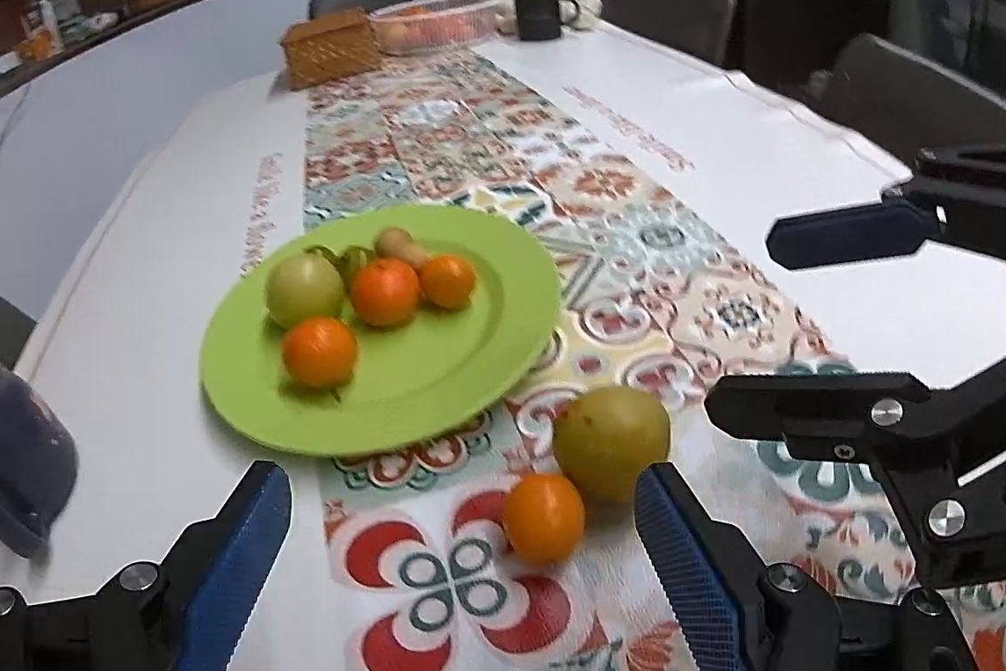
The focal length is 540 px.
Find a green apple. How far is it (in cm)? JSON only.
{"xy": [304, 289], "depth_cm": 30.1}
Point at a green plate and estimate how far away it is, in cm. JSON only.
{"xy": [450, 380], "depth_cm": 26.6}
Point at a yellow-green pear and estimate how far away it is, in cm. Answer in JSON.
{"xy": [610, 441], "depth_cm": 19.5}
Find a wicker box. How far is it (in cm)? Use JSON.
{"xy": [331, 46], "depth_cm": 79.3}
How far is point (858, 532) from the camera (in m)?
0.175
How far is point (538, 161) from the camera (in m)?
0.466
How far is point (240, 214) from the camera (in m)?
0.488
